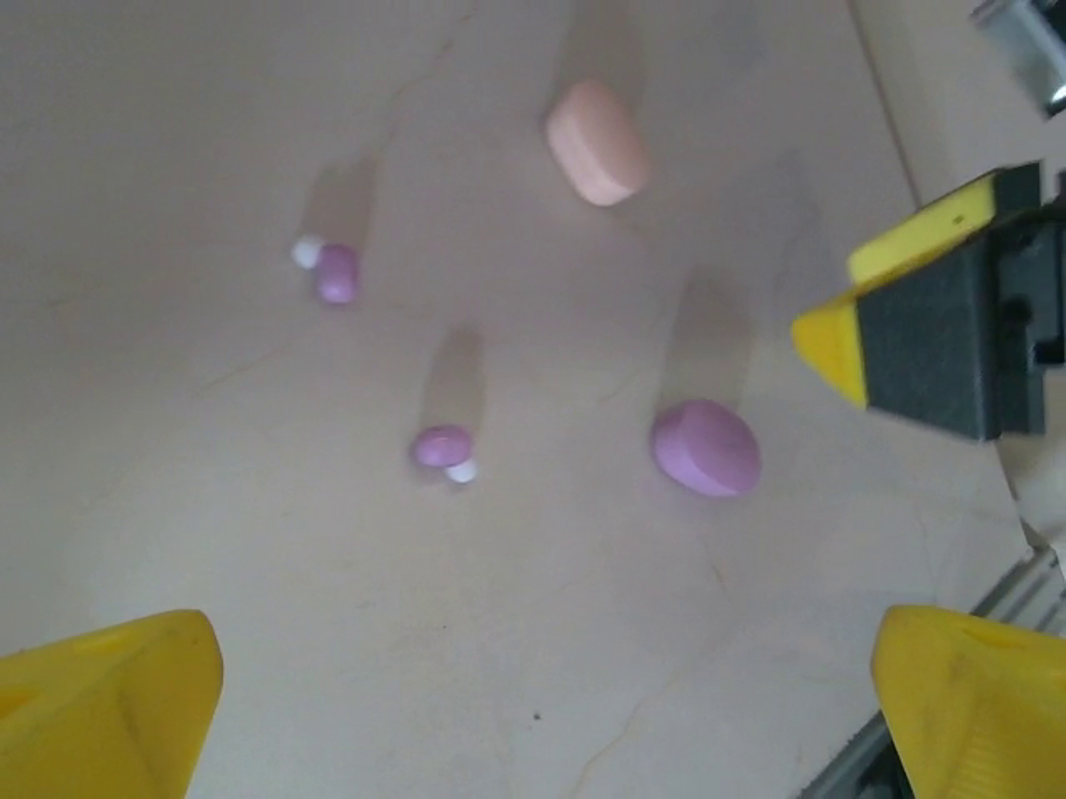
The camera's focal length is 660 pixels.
Input: Quick one: is the pink charging case at (597, 142) under 8 centimetres wide?
Output: Yes
